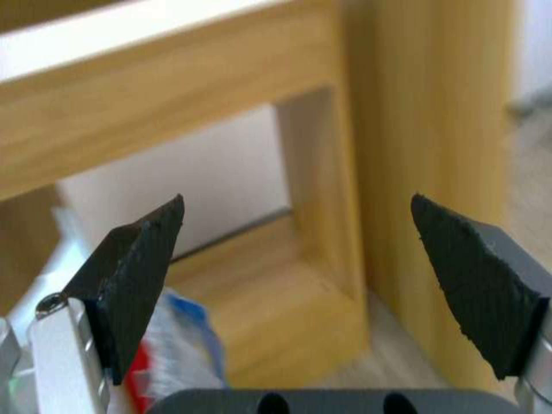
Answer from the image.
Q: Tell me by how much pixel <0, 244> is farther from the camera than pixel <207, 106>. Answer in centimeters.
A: About 12.8 centimetres
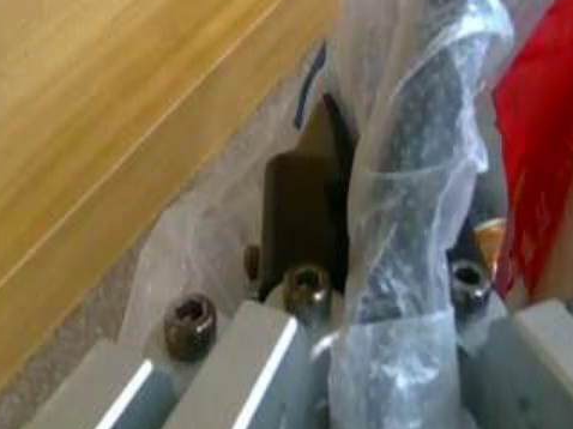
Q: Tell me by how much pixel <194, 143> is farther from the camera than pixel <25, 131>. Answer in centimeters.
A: About 6.8 centimetres
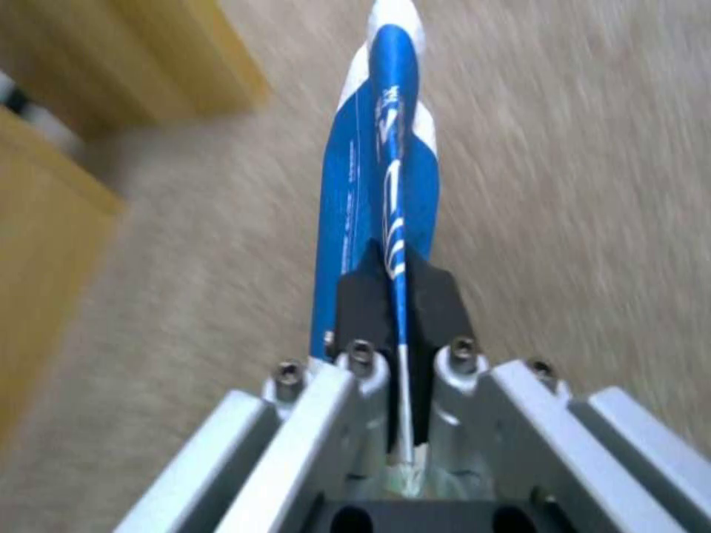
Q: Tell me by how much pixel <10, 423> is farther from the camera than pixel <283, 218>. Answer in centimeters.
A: About 4.7 centimetres
